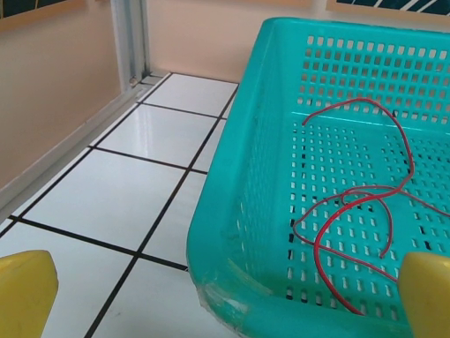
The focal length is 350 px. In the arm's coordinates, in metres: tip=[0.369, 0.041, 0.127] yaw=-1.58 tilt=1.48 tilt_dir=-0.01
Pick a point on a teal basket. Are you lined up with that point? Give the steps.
Teal basket: pixel (242, 220)
Going straight down, the gripper lands at: (224, 297)
Gap right in the picture ≈ 0.009 m
Gap up in the picture ≈ 0.051 m
Picture right, in the arm's axes = (cos(yaw), sin(yaw)) = (cos(-1.58), sin(-1.58)) = (-0.009, -1.000)
Picture up, in the arm's axes = (-sin(yaw), cos(yaw)) = (1.000, -0.009)
Move = gap right × picture right + gap up × picture up = 0.009 × (-0.009, -1.000) + 0.051 × (1.000, -0.009) = (0.051, -0.009) m
Target = tip + move = (0.369, 0.041) + (0.051, -0.009) = (0.420, 0.032) m
Length of the move = √(0.051² + (-0.009)²) = 0.052 m
Lined up (within 0.02 m)? 0.052 ≥ 0.02, so no
